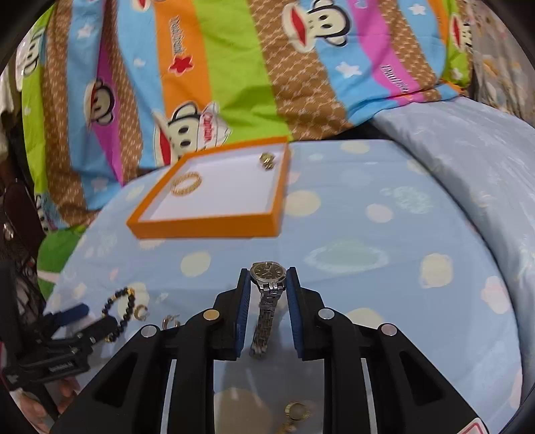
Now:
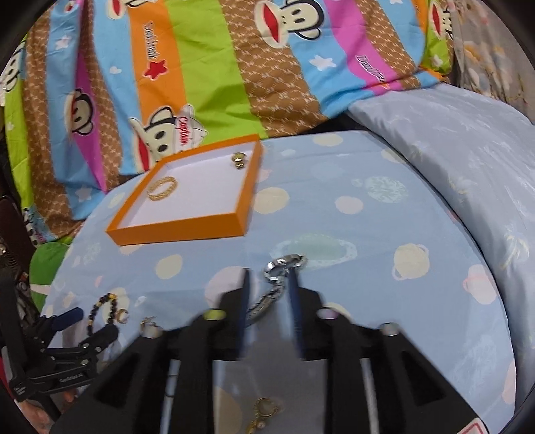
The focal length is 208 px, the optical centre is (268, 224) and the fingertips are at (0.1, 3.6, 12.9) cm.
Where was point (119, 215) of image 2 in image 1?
[140, 208]
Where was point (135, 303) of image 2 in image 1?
[155, 300]
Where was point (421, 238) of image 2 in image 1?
[445, 249]
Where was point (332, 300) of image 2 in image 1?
[363, 305]
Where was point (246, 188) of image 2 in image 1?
[278, 189]
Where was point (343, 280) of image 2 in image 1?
[373, 286]
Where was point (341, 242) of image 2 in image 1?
[372, 249]
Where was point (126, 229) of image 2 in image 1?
[147, 223]
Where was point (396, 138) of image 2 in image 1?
[421, 150]
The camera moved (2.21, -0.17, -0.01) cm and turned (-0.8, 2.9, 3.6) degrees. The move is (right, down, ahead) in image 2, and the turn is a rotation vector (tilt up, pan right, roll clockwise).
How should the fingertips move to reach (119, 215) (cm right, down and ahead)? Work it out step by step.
In image 1: (140, 208)
Lens distortion: too large to triangulate
Depth by eye ≈ 25.6 cm
Right of the camera ≈ -22.8 cm
Down from the camera ≈ -1.4 cm
Offset = (right, down, depth) - fingertips = (-22.8, -1.4, 25.6) - (0.1, 3.6, 12.9) = (-22.9, -5.0, 12.7) cm
If I closed now, would that point be between the fingertips? no
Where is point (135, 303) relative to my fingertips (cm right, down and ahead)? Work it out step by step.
In image 1: (155, 300)
Lens distortion: too large to triangulate
Depth by eye ≈ 17.5 cm
Right of the camera ≈ -14.2 cm
Down from the camera ≈ 8.4 cm
Offset = (right, down, depth) - fingertips = (-14.2, 8.4, 17.5) - (0.1, 3.6, 12.9) = (-14.3, 4.8, 4.6) cm
If I closed now, would that point be between the fingertips? no
